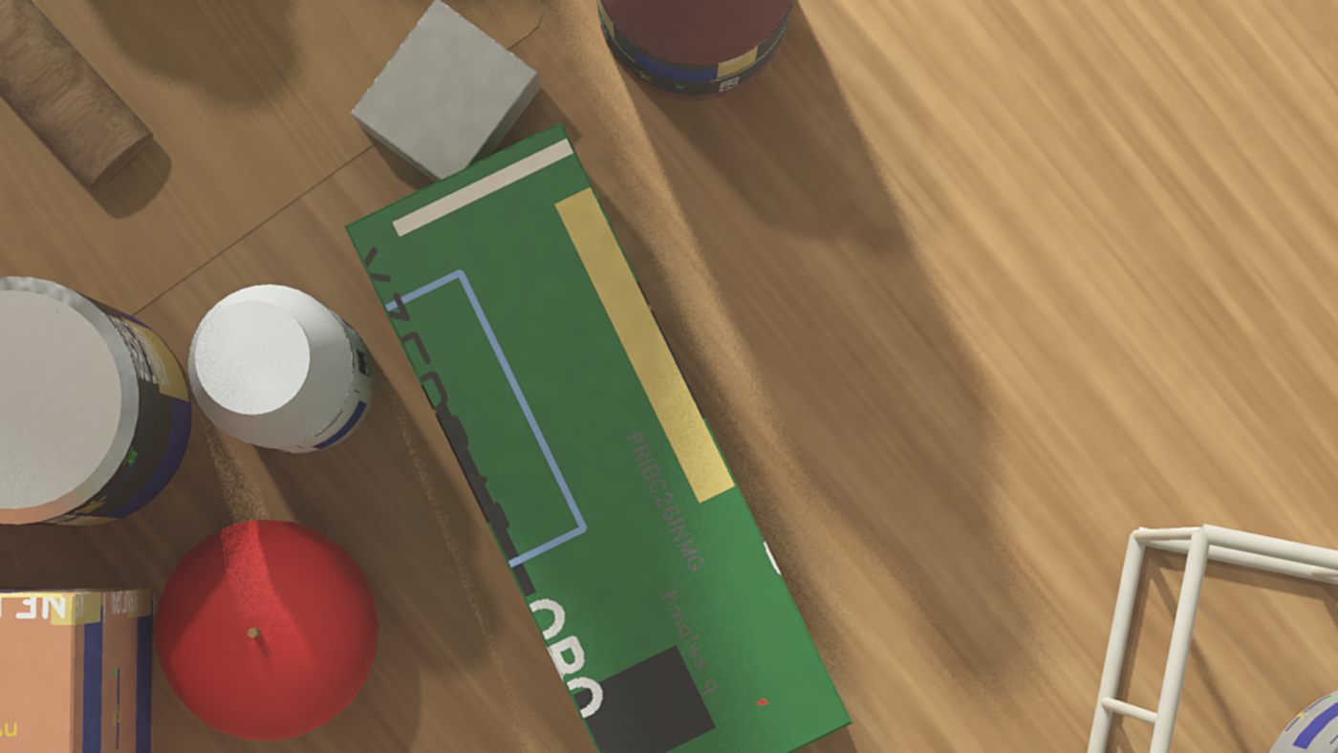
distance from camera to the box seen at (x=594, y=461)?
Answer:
104.8 cm
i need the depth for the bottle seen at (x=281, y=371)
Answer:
98.7 cm
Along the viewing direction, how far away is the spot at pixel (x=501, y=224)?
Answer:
105.1 cm
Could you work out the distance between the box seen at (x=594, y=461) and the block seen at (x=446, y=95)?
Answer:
12.1 cm
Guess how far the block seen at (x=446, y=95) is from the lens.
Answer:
109.0 cm
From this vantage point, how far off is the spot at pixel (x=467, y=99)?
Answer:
109.0 cm
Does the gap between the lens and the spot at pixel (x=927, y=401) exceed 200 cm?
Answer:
no
